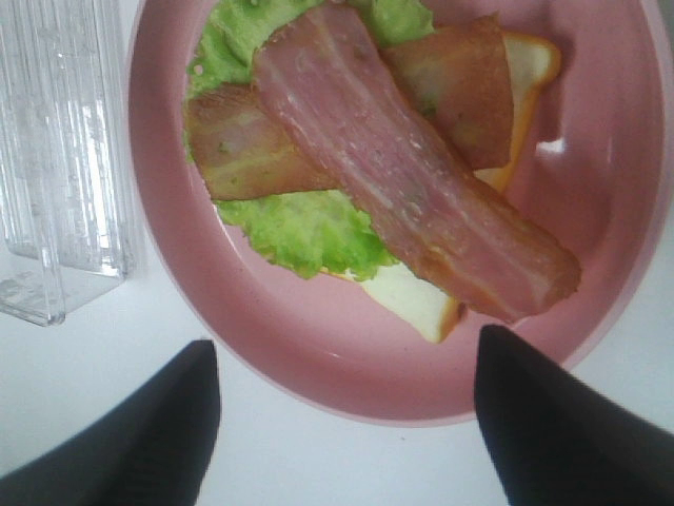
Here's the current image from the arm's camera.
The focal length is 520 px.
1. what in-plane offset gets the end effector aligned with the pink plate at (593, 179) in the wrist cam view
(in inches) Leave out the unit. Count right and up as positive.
[3.2, 1.1]
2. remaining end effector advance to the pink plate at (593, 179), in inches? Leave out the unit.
2.2
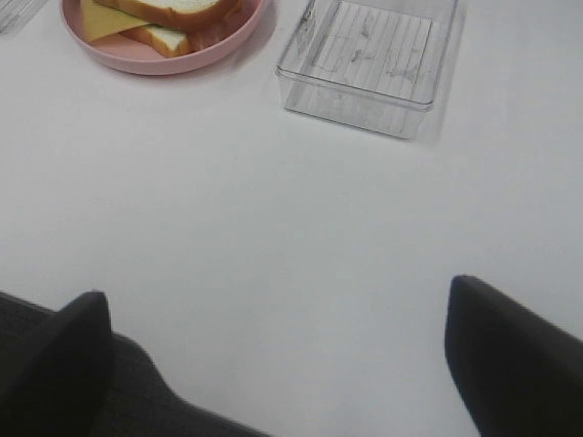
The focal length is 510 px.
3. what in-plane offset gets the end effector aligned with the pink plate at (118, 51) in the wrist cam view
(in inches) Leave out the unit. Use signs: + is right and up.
[-5.5, 0.6]
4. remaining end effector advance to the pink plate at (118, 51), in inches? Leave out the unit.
16.5
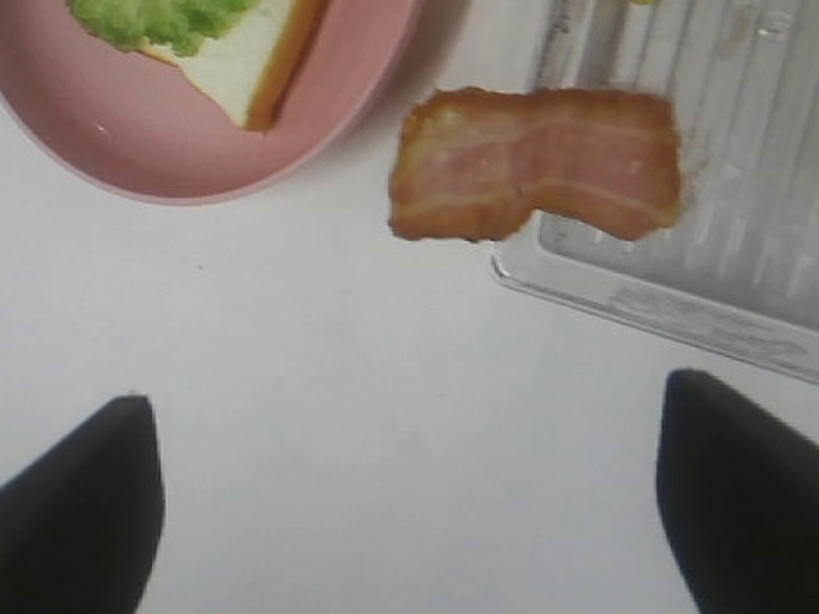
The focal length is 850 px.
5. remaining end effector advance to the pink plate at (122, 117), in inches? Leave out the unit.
9.9
